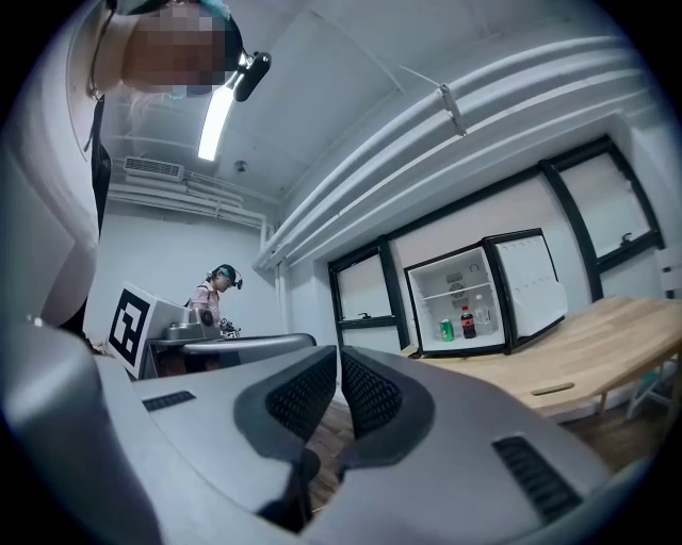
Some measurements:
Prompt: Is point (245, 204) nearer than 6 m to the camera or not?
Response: Yes

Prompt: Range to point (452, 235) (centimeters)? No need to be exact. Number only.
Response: 125

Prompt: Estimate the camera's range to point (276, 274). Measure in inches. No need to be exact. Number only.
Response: 101

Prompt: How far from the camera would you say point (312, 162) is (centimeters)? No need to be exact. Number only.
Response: 220

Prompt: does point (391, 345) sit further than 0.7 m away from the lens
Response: Yes

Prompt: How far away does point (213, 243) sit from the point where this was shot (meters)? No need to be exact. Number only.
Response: 2.11

